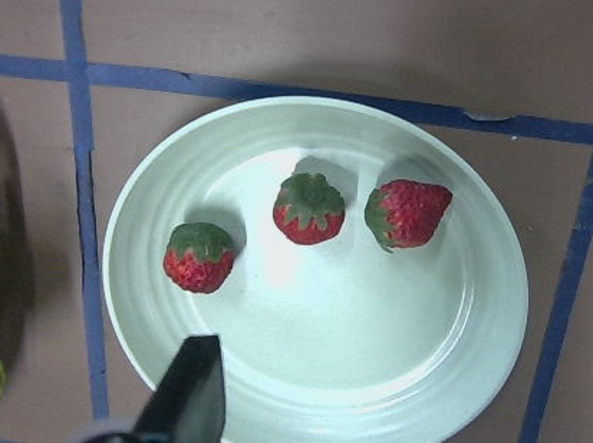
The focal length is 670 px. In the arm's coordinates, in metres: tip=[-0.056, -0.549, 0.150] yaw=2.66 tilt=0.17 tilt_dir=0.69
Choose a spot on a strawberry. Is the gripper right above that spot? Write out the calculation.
Strawberry: at (402, 214)
Going straight down, the gripper lands at: (430, 160)
Offset right in the picture ≈ -0.011 m
Offset up in the picture ≈ -0.019 m
Picture right, in the arm's axes = (cos(yaw), sin(yaw)) = (cos(2.66), sin(2.66)) = (-0.886, 0.463)
Picture up, in the arm's axes = (-sin(yaw), cos(yaw)) = (-0.463, -0.886)
Move = offset right · picture right + offset up · picture up = -0.011 · (-0.886, 0.463) + (-0.019) · (-0.463, -0.886) = (0.019, 0.012) m
Target = tip + move = (-0.056, -0.549) + (0.019, 0.012) = (-0.037, -0.537) m
Distance to move = √(0.019² + 0.012²) = 0.022 m
Lined up (within 0.02 m)? 0.022 ≥ 0.02, so no
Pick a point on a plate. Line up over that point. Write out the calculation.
Plate: at (365, 351)
Going straight down, the gripper lands at: (430, 160)
Offset right in the picture ≈ -0.032 m
Offset up in the picture ≈ -0.108 m
Picture right, in the arm's axes = (cos(yaw), sin(yaw)) = (cos(2.66), sin(2.66)) = (-0.886, 0.463)
Picture up, in the arm's axes = (-sin(yaw), cos(yaw)) = (-0.463, -0.886)
Move = offset right · picture right + offset up · picture up = -0.032 · (-0.886, 0.463) + (-0.108) · (-0.463, -0.886) = (0.078, 0.081) m
Target = tip + move = (-0.056, -0.549) + (0.078, 0.081) = (0.022, -0.468) m
Distance to move = √(0.078² + 0.081²) = 0.112 m
Lined up before the move (within 0.02 m)? 0.112 ≥ 0.02, so no
